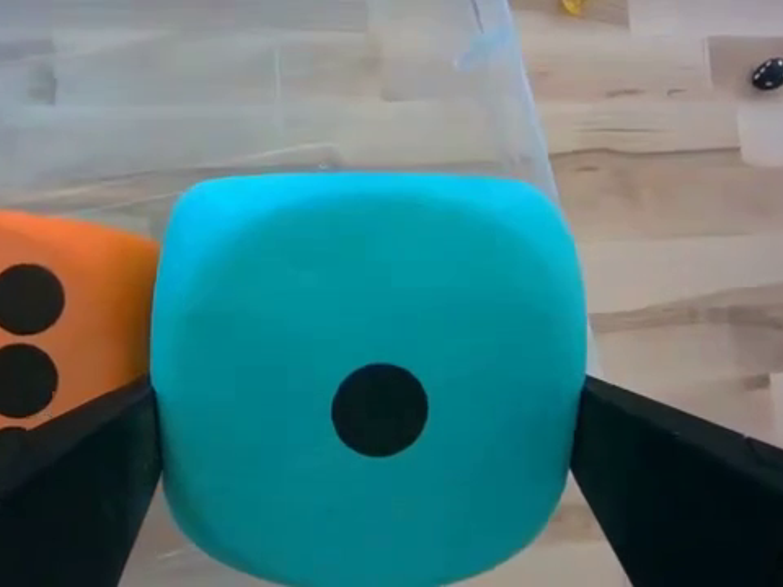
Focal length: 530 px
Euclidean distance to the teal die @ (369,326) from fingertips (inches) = 0.9
